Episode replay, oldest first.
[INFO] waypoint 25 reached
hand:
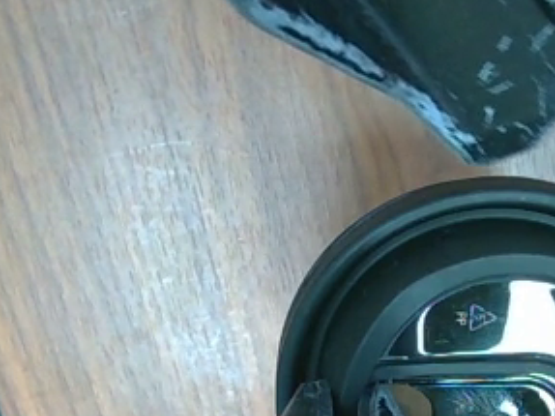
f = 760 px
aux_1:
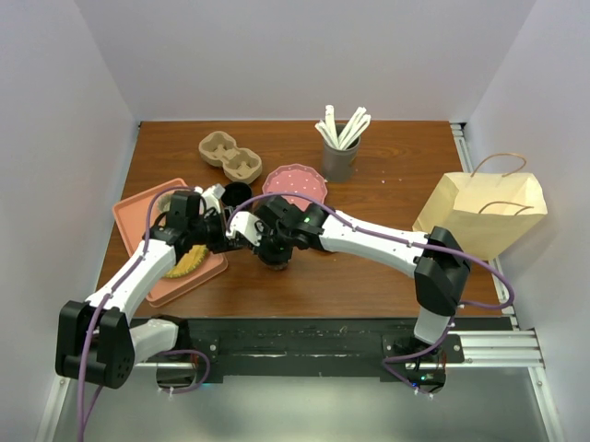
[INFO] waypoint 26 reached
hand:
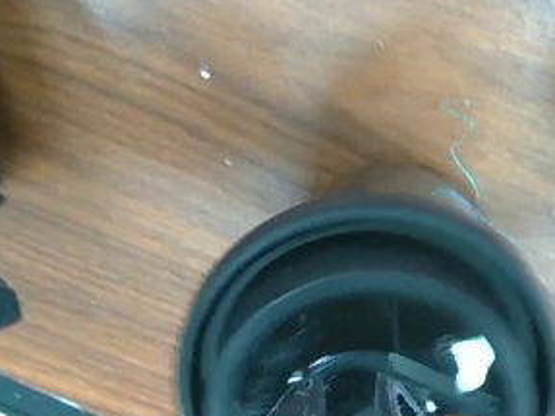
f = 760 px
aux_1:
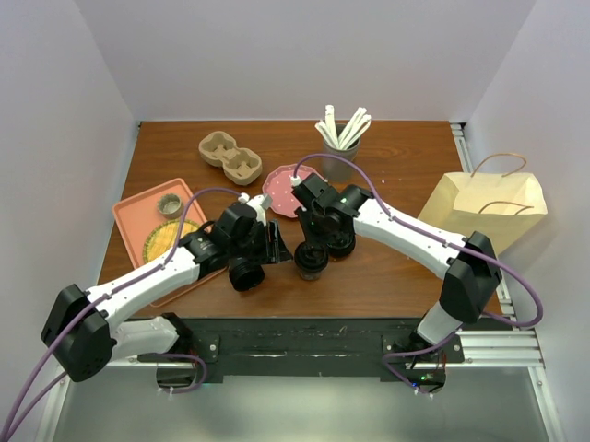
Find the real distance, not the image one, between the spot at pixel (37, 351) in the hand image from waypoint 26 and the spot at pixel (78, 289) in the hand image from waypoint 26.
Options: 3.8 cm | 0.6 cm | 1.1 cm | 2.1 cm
3.8 cm
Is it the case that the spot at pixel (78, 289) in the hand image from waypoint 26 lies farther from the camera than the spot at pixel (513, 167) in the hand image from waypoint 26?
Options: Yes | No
Yes
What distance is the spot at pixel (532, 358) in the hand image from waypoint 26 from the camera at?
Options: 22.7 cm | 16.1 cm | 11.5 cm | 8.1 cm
16.1 cm
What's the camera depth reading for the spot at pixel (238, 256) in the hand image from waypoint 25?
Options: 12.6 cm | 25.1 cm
25.1 cm
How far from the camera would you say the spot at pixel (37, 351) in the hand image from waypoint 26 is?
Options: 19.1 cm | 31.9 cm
31.9 cm
